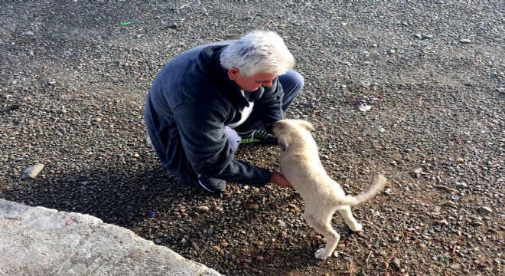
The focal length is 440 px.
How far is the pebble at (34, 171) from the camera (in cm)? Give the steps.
Opposite edges: (21, 175), (44, 167)
Real size ≈ 21.5 cm
Size in the image = √((44 − 21)² + (175 − 167)²) = 24 px
Depth = focal length × real size ÷ size in the image = 440 × 21.5 ÷ 24 = 394.2 cm
